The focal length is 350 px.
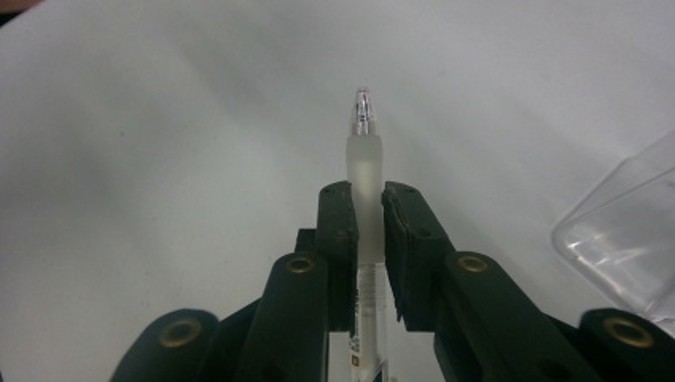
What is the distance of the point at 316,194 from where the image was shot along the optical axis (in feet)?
0.572

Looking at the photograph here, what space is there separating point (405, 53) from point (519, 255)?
0.398 ft

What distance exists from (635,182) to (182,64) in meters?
0.251

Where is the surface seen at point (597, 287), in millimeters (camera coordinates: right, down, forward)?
(107, 40, 140)

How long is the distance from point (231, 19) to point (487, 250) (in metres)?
0.206

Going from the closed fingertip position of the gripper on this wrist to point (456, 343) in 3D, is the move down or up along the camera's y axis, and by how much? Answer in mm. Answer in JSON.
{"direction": "down", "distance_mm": 22}

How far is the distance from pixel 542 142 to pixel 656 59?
0.070 metres

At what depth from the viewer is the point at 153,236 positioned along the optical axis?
18.1cm

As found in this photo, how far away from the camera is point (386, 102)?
0.186 metres

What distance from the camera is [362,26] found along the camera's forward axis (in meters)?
0.206

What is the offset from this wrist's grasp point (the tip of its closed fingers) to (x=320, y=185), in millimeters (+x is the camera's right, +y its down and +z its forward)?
(-17, -9, 64)

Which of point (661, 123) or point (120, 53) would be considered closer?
point (661, 123)

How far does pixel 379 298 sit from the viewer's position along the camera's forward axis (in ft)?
0.321

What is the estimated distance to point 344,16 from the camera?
211 mm

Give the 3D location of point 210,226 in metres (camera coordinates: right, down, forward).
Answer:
(-0.065, 0.019, 0.178)

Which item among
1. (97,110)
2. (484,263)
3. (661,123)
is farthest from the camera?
(97,110)

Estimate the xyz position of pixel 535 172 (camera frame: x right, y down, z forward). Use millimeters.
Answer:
(92, -8, 160)

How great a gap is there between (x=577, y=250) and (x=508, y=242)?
1.07 inches

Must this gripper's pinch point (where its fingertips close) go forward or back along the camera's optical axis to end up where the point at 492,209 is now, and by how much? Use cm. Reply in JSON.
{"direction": "forward", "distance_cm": 4.5}

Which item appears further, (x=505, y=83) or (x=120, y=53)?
(x=120, y=53)

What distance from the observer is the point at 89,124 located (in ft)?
0.704

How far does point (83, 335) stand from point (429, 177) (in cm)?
18.7

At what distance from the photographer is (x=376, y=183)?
109mm

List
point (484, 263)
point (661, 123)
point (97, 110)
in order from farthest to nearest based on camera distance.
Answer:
1. point (97, 110)
2. point (661, 123)
3. point (484, 263)

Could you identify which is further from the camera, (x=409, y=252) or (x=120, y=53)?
(x=120, y=53)

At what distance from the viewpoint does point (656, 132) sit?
156 millimetres

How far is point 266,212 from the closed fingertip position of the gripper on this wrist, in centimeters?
7.7
